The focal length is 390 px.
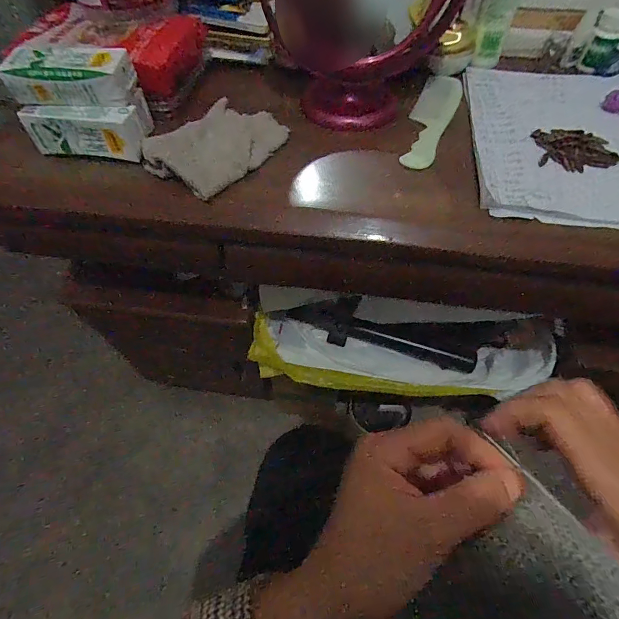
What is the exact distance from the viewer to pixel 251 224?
0.417 metres

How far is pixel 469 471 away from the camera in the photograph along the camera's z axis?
19.8cm

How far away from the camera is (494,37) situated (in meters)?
0.526

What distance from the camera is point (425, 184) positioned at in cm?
41.9

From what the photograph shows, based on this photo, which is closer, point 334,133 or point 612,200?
point 612,200

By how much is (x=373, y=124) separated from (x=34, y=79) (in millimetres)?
363

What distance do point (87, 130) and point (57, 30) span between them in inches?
6.87

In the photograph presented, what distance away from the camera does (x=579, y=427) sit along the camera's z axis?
200mm

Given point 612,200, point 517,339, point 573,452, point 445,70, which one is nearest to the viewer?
point 573,452

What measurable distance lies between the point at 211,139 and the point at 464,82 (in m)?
0.357

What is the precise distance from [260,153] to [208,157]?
5.8 centimetres

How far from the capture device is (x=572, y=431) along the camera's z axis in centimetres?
19.7

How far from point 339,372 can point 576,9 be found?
1.975 feet

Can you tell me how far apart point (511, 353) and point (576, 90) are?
0.381 meters

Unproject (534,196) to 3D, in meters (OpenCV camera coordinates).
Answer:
(0.229, -0.115, 0.397)

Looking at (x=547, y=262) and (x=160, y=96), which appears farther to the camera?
(x=160, y=96)

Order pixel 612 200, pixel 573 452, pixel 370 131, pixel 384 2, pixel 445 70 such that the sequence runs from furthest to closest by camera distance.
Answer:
pixel 384 2
pixel 445 70
pixel 370 131
pixel 612 200
pixel 573 452

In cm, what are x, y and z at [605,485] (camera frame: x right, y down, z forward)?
(14.2, 8.4, 18.7)

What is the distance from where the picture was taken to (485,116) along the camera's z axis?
482 millimetres

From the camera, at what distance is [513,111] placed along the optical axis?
1.614 ft

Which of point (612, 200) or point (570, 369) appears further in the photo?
point (570, 369)

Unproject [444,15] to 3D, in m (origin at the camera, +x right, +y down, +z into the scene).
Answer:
(0.146, -0.318, 0.421)

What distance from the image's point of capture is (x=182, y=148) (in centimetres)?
40.1
